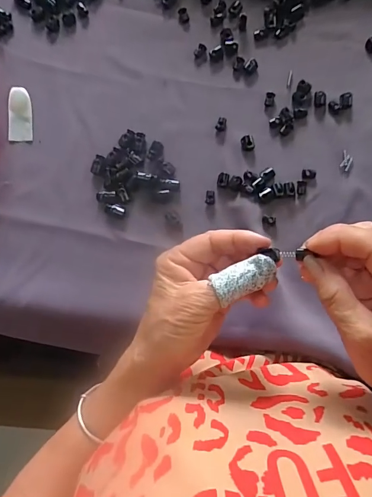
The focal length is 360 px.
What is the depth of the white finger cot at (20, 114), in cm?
38.7
